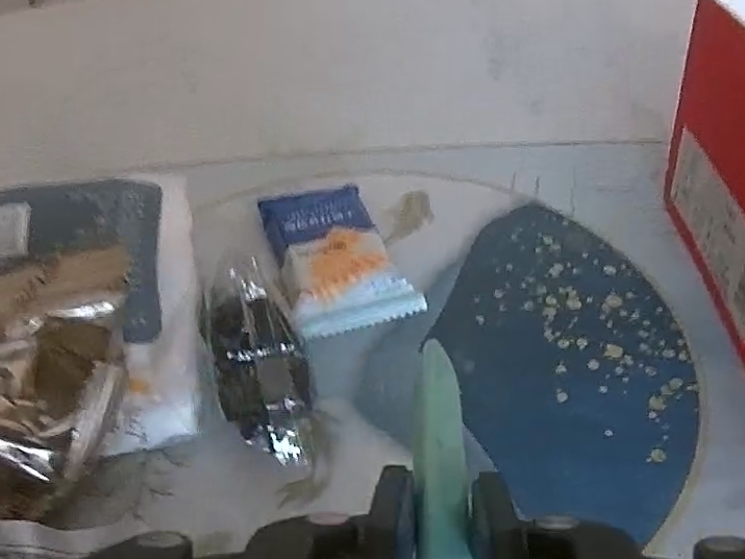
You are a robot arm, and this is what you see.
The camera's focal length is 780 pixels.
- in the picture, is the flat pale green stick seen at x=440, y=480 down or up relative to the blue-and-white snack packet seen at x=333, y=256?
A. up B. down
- B
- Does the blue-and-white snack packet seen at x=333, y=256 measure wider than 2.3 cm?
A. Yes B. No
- A
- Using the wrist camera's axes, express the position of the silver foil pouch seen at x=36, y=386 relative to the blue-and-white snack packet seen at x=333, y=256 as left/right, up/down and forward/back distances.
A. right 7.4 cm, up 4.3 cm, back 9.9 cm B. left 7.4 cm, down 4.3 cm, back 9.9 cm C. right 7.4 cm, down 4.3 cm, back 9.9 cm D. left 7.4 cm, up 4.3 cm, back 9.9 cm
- B
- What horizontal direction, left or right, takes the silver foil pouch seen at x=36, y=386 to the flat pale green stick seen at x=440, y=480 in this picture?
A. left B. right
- B
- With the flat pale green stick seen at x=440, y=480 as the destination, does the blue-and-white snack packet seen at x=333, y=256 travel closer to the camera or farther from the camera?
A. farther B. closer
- B
